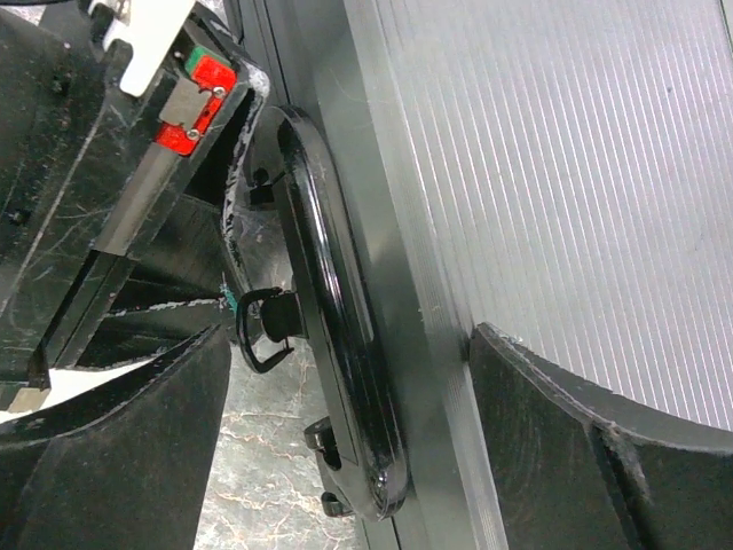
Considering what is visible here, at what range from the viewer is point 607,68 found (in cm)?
18.5

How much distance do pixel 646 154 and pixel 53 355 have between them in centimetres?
21.1

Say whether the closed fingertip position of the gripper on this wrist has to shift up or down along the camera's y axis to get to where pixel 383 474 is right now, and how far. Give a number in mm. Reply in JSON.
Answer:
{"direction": "down", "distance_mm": 41}

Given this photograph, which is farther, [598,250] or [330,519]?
[330,519]

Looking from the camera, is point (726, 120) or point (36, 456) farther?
point (726, 120)

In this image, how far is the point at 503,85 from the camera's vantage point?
0.545 ft

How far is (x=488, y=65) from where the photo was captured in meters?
0.16

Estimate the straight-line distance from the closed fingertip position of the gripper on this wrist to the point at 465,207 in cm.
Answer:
5.4

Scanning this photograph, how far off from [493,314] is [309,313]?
0.06 metres

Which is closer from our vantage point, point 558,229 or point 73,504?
point 73,504

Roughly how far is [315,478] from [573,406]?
0.569ft

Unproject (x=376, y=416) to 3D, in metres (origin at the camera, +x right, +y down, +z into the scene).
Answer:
(0.003, 0.041, 0.144)

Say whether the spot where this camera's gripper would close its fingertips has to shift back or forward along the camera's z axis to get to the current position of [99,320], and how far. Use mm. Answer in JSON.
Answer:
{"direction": "back", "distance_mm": 23}

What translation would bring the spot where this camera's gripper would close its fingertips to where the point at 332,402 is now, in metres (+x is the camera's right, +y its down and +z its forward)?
(-0.005, 0.021, 0.001)

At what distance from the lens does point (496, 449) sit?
0.12 metres

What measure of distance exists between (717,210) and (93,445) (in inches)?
9.11

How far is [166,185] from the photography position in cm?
10.2

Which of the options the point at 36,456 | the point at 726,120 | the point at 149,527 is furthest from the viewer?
the point at 726,120

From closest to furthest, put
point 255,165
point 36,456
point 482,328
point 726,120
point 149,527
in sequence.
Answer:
point 36,456
point 149,527
point 482,328
point 255,165
point 726,120

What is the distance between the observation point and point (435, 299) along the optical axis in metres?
0.15

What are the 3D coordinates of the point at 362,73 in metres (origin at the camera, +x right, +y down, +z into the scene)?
(-0.001, -0.059, 0.146)

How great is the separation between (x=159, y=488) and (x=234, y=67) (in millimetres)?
83

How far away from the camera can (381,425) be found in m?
0.14

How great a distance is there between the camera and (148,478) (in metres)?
0.09

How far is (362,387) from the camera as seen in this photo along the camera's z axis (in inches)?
5.63

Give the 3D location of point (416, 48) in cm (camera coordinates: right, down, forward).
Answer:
(1.5, -7.0, 15.4)

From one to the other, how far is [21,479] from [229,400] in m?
0.17
